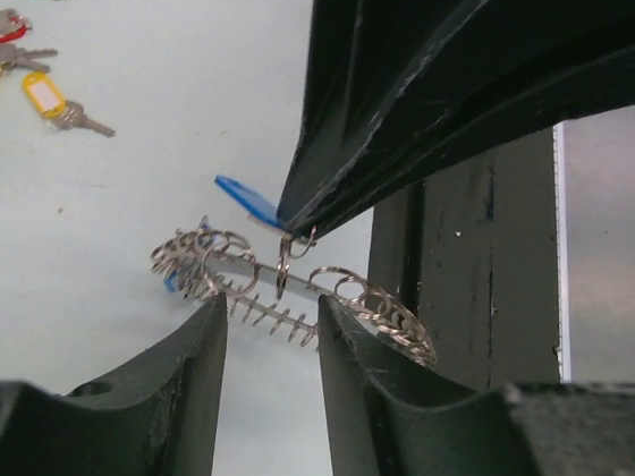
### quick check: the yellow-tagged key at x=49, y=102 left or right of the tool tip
left

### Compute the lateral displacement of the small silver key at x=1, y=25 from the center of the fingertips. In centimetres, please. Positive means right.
-23.4

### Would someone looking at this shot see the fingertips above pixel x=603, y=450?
yes

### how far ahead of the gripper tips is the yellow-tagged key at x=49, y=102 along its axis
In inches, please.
9.6

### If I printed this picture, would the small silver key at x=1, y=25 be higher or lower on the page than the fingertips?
higher

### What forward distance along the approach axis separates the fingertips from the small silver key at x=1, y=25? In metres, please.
0.310

